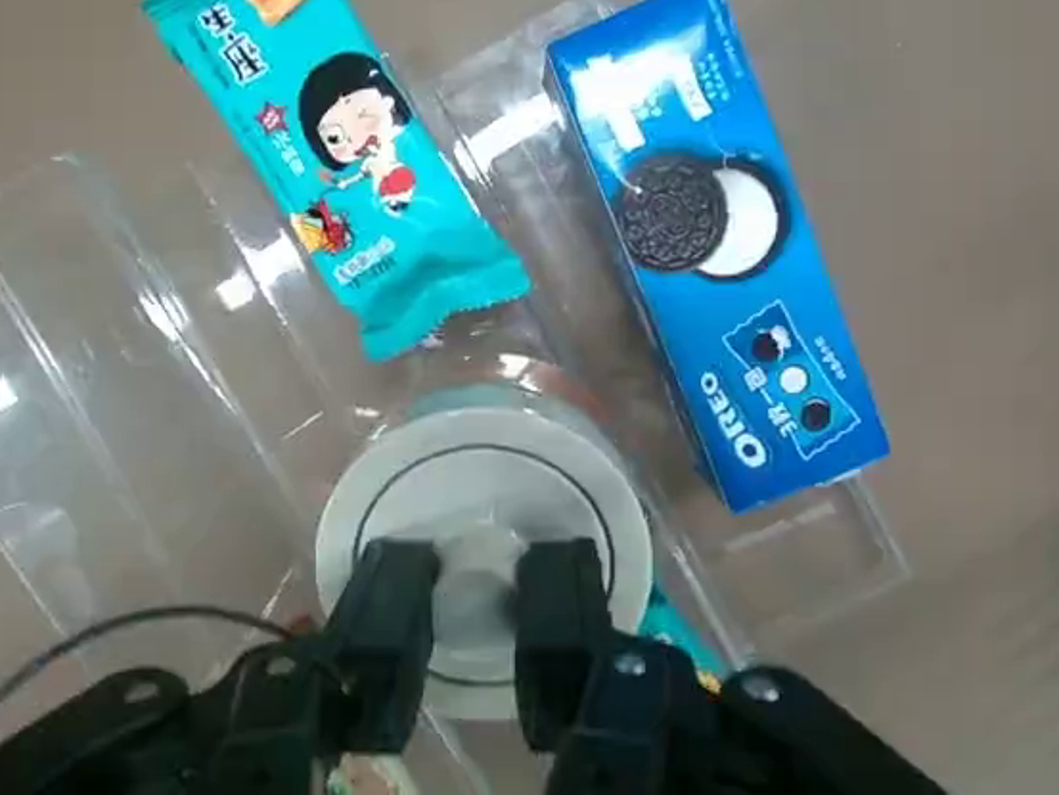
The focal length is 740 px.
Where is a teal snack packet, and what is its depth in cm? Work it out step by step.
Pixel: (265, 27)
Edge pixels: (267, 181), (406, 101)
Apparent size = √((406 − 267)² + (181 − 101)²) = 160 px
True size ≈ 4.4 cm
Depth = focal length × true size ÷ apparent size = 740 × 4.4 ÷ 160 = 20.4 cm
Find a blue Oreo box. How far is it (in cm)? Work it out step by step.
Pixel: (657, 85)
Edge pixels: (626, 9), (809, 485)
Apparent size = √((809 − 626)² + (485 − 9)²) = 510 px
True size ≈ 17.2 cm
Depth = focal length × true size ÷ apparent size = 740 × 17.2 ÷ 510 = 25.0 cm
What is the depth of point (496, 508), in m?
0.159
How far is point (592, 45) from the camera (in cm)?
24.0
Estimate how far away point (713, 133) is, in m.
0.243
